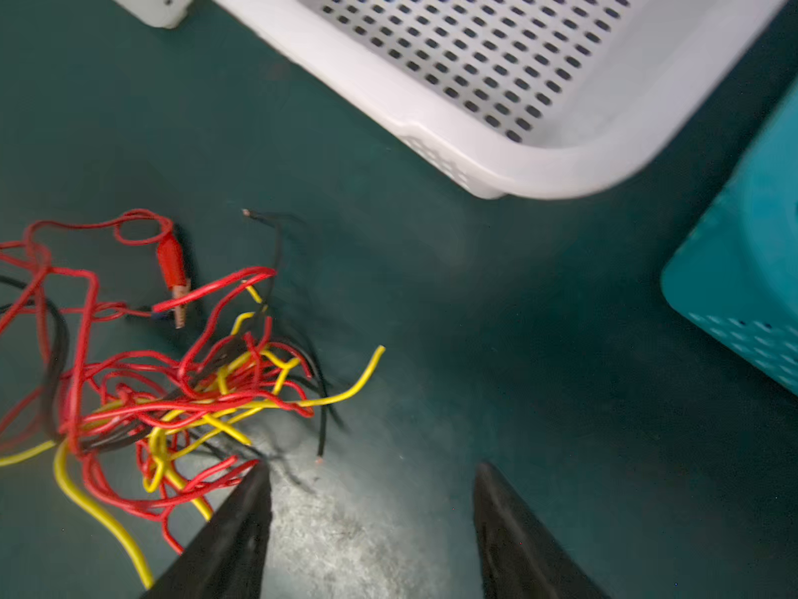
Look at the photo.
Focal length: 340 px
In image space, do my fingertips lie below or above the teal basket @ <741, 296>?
below
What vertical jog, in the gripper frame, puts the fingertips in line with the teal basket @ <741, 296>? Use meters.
up 0.027
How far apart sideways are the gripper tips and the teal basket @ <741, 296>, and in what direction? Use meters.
right 0.146
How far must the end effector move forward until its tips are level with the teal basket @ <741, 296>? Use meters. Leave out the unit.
0.051
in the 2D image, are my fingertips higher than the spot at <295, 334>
no
